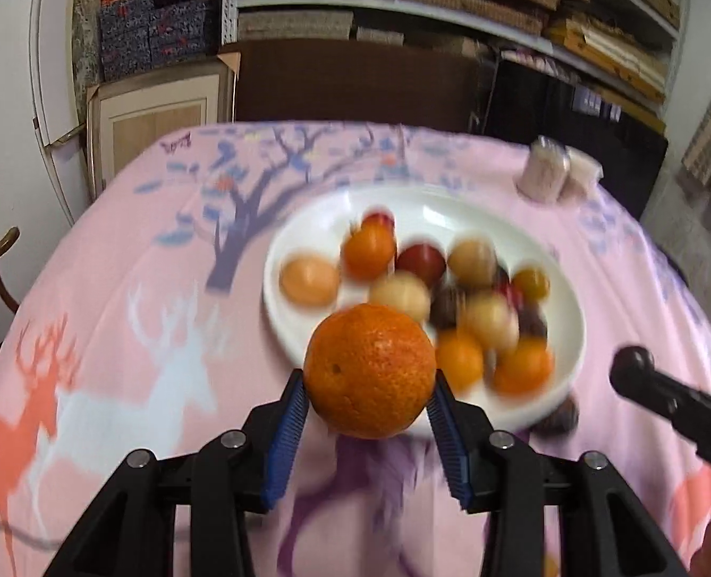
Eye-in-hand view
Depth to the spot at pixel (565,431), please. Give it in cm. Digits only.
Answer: 16.8
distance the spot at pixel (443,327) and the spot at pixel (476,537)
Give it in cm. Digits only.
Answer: 14.3
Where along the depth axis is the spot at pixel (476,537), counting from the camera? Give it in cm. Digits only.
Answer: 13.8
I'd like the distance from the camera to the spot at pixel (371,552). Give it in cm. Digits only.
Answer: 13.2
